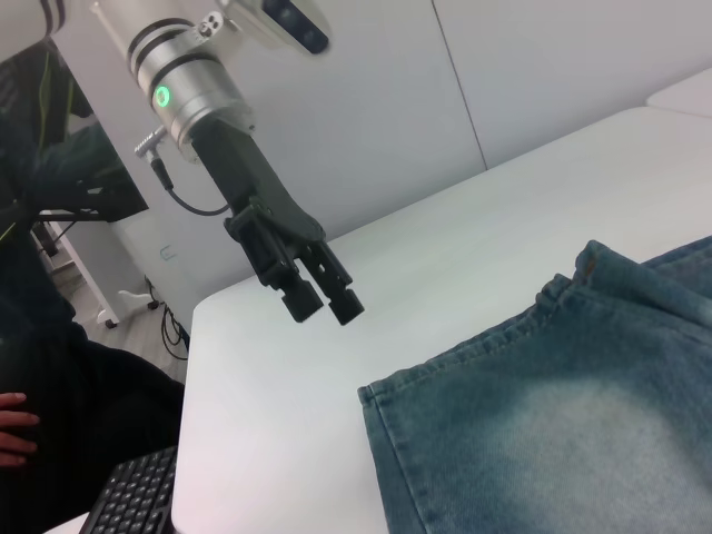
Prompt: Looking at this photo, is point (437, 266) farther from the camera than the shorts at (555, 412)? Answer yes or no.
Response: Yes.

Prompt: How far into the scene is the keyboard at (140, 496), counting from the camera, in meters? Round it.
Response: Around 0.58 m.

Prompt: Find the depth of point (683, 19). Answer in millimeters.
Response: Its depth is about 828 mm.

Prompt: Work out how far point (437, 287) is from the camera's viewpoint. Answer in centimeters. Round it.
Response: Close to 61 cm.

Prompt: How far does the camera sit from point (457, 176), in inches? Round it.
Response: Estimated at 34 in.

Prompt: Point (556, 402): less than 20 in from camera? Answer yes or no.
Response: Yes.

